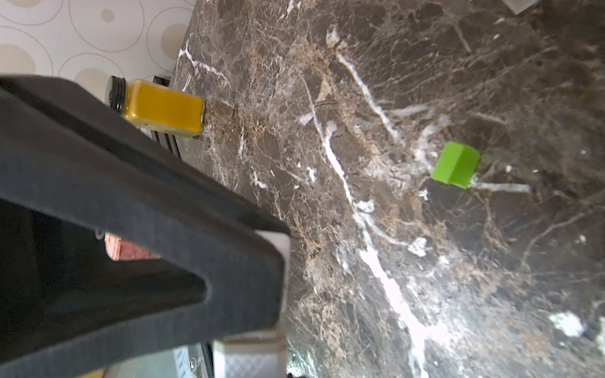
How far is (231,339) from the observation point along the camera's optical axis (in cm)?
8.2

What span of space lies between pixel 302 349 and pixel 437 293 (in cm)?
10.7

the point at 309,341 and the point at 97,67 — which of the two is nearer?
the point at 309,341

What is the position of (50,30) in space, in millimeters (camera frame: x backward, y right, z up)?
(-460, -365, 214)

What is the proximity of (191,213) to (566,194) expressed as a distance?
0.147 m

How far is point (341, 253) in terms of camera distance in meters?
0.227

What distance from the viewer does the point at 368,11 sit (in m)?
0.235

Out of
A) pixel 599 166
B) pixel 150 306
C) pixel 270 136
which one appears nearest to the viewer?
pixel 150 306

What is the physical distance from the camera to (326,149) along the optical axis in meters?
0.248

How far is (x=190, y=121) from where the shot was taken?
39.8 cm

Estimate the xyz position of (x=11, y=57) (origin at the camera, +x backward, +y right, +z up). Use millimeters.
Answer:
(-456, -425, 180)

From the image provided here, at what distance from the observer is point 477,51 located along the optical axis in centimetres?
18.1

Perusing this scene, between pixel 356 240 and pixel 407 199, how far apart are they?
4.0cm

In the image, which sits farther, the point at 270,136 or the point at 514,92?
the point at 270,136

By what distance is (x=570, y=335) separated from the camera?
0.143m

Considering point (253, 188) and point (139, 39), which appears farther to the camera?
point (139, 39)

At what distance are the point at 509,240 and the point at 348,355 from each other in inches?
4.27

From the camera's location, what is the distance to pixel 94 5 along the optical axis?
46.9cm

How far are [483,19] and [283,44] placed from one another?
0.163 meters

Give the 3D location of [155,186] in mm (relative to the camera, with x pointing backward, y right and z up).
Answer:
(-66, -30, 0)

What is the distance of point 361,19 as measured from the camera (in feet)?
0.780

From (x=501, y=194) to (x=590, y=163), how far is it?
30 mm

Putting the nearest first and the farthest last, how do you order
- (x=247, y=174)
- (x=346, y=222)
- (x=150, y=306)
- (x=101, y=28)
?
(x=150, y=306), (x=346, y=222), (x=247, y=174), (x=101, y=28)
